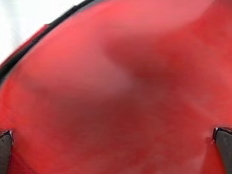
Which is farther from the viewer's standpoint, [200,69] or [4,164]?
[200,69]

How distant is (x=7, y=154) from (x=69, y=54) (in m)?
0.048

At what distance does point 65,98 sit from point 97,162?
2.6 centimetres

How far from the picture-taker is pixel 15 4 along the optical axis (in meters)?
0.165

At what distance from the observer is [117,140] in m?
0.102

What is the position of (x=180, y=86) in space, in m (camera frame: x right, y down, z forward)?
(0.023, 0.000, 0.116)

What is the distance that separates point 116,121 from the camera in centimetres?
10.6

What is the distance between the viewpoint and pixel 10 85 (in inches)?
4.37

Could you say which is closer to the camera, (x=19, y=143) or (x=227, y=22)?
(x=19, y=143)

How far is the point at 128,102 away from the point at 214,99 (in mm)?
31

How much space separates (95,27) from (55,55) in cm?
2.1

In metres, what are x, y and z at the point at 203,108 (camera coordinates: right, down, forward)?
(0.031, 0.008, 0.112)

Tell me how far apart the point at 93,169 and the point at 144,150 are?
18mm

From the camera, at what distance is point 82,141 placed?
0.330 ft

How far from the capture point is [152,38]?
0.126m

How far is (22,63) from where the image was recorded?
11.7 centimetres

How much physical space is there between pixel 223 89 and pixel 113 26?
0.049 m

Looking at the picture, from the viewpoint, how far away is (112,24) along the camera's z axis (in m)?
0.130

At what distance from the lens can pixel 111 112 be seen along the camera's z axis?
107mm

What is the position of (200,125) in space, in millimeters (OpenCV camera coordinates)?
(29, 14, 108)
